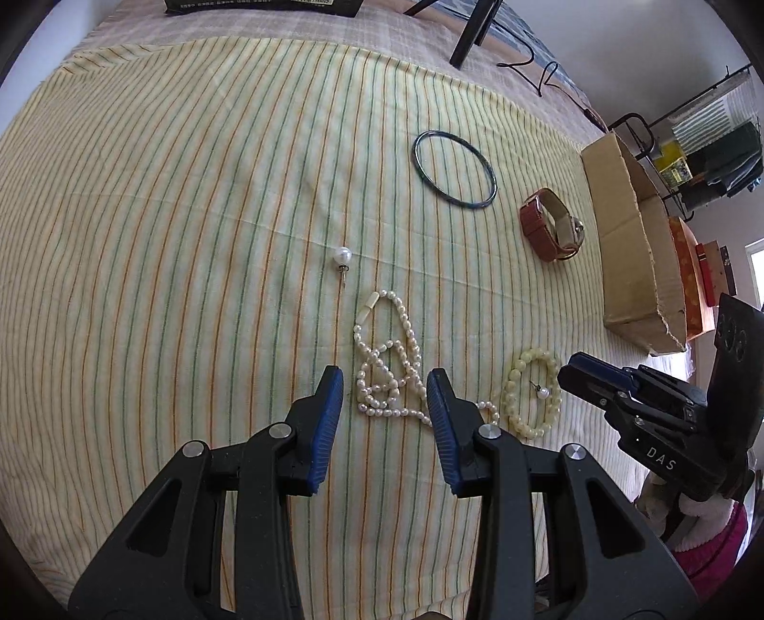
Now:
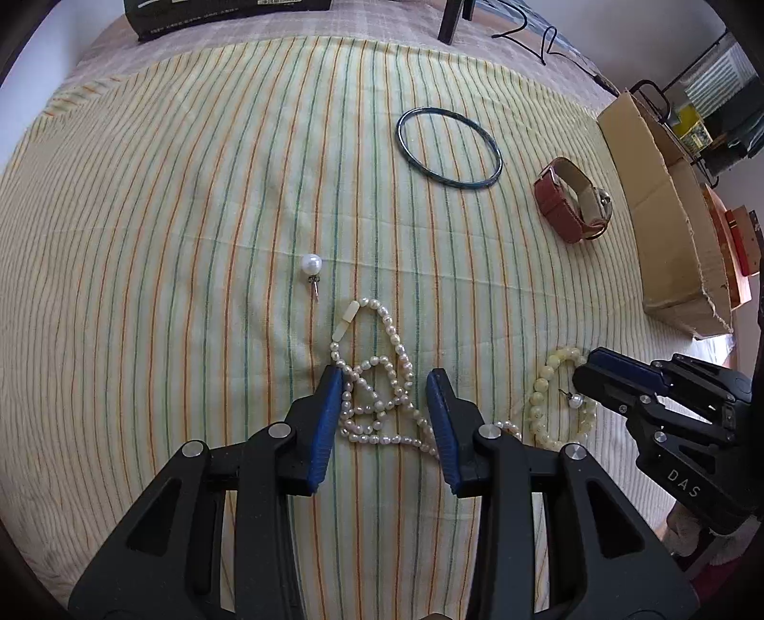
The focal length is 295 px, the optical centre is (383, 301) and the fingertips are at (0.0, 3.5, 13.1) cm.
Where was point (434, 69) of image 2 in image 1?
[446, 94]
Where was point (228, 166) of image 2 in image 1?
[268, 157]
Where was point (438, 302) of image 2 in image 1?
[440, 299]
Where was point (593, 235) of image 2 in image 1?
[565, 256]
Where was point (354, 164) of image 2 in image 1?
[378, 174]
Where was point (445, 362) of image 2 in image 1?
[443, 349]
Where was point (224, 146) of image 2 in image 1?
[264, 138]
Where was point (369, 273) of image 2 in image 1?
[387, 269]
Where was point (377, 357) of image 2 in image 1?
[392, 341]
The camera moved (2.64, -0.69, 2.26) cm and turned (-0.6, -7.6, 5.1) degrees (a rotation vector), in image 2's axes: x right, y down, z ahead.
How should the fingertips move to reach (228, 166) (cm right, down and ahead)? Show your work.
Same point in image 1: (268, 157)
Lens distortion: too large to triangulate
Depth ≈ 12.1 cm
Right of the camera ≈ -7.7 cm
Down from the camera ≈ -6.7 cm
From the fingertips = (right, down, depth) - fingertips = (-7.7, -6.7, 12.1) - (0.0, 3.5, 13.1) = (-7.7, -10.2, -1.0) cm
Would closing now pinch that exact spot? no
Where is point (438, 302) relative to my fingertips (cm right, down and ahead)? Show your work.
Same point in image 1: (440, 299)
Lens distortion: small
Corrected for the turn = (440, 299) rotated by (0.6, 7.6, -5.1) degrees = (481, 289)
Disparity in x = 481 - 438 = 43 px
Pixels from centre = 481 - 383 = 98 px
Depth = (focal length * move right - pixels from centre * move ahead) / disparity = (295 * 2.64 - 98 * 2.26) / 43 = (778.8 - 221.48) / 43 = 557.32 / 43 = 13.0 cm
Right of the camera = (x - centre x) * depth / focal length = (438 - 383) * 13.0 / 295 = 2.4 cm
Down from the camera = (y - centre y) * depth / focal length = (302 - 301) * 13.0 / 295 = 0.0 cm
From the fingertips = (right, down, depth) - fingertips = (2.4, 0.0, 13.0) - (0.0, 3.5, 13.1) = (2.4, -3.5, -0.1) cm
Would closing now pinch that exact spot? no
